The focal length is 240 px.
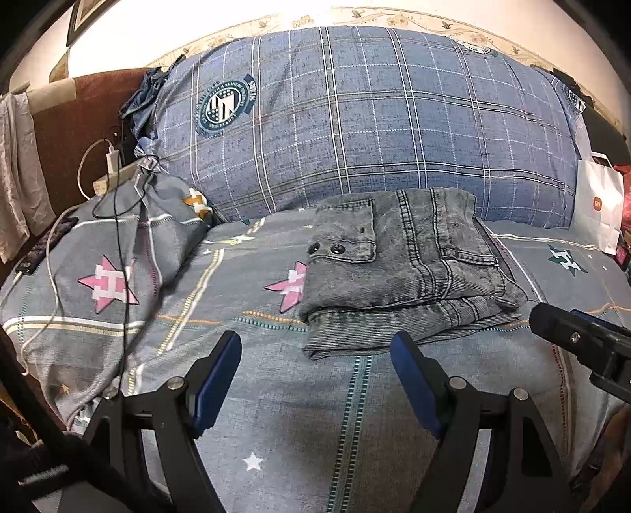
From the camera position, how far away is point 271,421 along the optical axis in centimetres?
16.8

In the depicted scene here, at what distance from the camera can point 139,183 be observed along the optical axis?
39.8 cm

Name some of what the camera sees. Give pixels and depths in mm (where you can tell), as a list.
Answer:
- big plaid pillow [355, 118]: 398 mm
- grey pants [398, 268]: 212 mm
- cables [116, 216]
- bedsheet [276, 414]: 172 mm

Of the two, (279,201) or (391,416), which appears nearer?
(391,416)

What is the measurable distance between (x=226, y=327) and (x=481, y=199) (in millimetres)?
535

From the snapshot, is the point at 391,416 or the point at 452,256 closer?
the point at 391,416

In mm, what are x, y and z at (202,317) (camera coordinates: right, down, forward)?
(-138, 56, 274)

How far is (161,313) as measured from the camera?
28.8 cm

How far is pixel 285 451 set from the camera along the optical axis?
0.149 meters

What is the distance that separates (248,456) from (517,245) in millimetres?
480

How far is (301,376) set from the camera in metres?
0.197

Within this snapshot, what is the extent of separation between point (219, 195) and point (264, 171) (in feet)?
0.387

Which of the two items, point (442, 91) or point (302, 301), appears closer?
point (302, 301)

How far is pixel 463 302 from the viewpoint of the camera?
0.615ft

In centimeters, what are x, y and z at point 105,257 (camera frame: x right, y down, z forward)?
(-32.1, -2.2, 27.0)

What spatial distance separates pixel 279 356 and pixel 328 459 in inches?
4.15

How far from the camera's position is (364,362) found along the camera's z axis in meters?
0.200

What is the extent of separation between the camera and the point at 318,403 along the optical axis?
17.7cm
